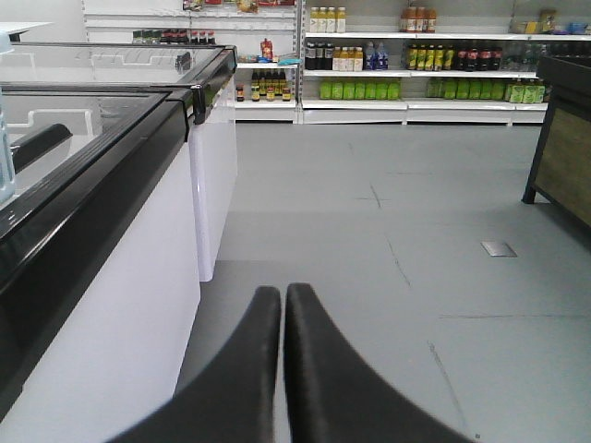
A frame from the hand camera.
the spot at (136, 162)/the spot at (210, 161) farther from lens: The spot at (210, 161).
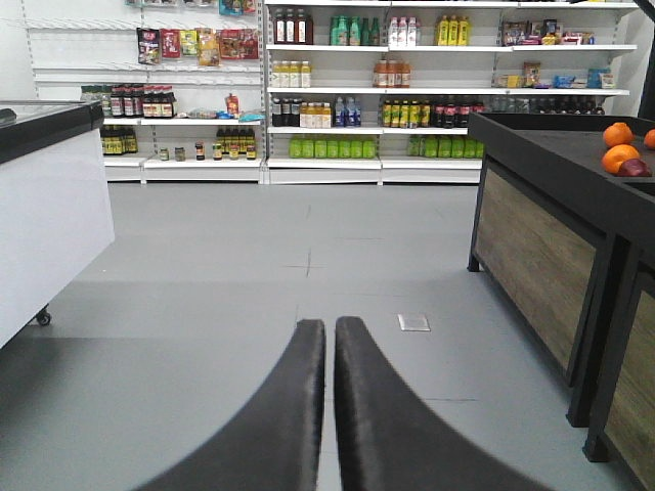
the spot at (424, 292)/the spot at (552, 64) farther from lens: The spot at (552, 64).
